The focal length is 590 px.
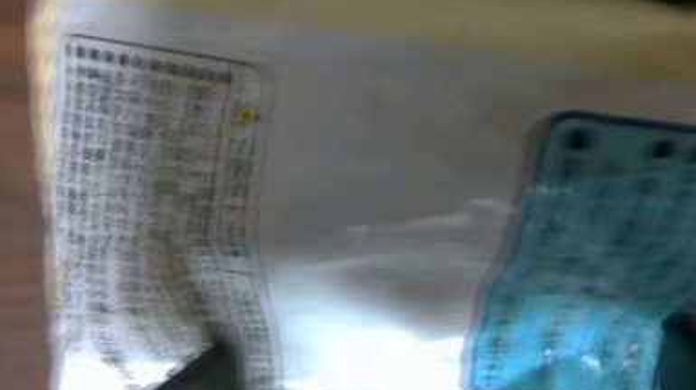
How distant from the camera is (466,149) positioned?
0.089 m

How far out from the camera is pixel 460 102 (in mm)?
86

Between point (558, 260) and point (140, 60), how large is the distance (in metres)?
0.070

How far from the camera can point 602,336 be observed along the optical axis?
9.5cm

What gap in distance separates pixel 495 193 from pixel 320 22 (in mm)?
37

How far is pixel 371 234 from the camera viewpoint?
3.73 inches

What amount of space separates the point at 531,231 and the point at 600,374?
1.13 inches

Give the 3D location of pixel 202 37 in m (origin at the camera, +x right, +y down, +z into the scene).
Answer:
(-0.020, -0.022, 0.085)

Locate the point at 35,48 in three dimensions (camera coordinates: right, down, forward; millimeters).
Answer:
(-53, -26, 108)

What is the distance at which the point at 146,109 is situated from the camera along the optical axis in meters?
0.089

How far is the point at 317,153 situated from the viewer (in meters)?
0.090

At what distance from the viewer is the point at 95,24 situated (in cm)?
8.7

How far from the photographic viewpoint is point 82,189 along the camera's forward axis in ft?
0.314

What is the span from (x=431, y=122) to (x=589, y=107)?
2.4 cm

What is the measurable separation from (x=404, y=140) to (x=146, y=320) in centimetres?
5.2

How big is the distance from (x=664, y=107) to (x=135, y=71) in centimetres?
7.9

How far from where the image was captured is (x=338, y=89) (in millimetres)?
86

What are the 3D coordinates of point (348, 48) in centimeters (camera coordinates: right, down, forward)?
(0.0, -2.1, 8.5)
